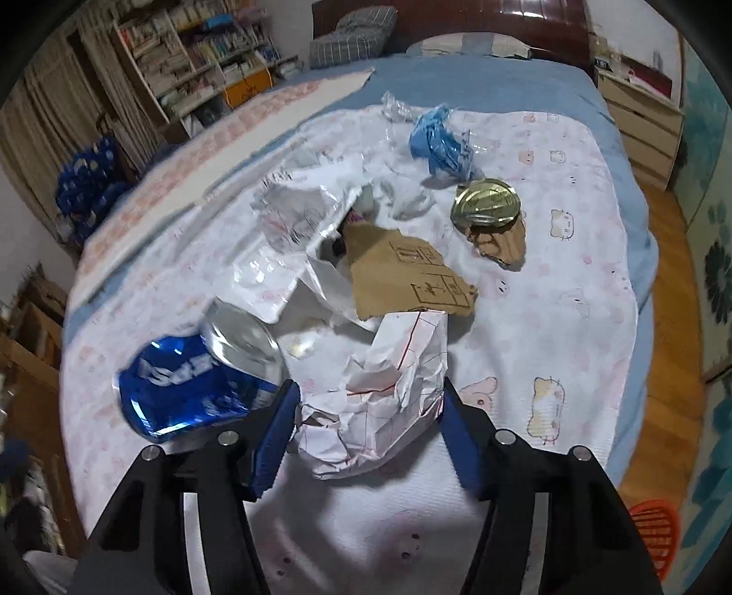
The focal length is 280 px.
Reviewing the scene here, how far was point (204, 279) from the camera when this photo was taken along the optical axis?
26.6 cm

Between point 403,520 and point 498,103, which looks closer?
point 403,520

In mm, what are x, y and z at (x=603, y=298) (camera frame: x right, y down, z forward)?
(148, -9, 130)

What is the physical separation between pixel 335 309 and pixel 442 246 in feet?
0.308

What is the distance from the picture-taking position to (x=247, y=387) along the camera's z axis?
12.9cm

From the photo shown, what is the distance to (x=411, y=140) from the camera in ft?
0.734

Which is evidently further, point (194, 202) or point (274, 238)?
point (194, 202)

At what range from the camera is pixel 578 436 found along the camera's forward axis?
3.82 inches

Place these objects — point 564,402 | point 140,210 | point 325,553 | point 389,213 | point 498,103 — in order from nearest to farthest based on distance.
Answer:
point 325,553, point 564,402, point 389,213, point 498,103, point 140,210

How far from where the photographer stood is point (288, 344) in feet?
0.575

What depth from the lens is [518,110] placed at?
1.117 feet

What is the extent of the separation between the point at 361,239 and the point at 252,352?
8.7 cm

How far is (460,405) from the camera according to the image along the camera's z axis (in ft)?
0.310

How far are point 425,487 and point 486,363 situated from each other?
0.215 ft

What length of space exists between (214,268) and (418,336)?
0.252m

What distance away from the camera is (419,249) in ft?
0.567

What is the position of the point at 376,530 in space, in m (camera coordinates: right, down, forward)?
(0.004, 0.088, 0.089)

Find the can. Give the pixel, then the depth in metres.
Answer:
[192,385], 0.126 metres
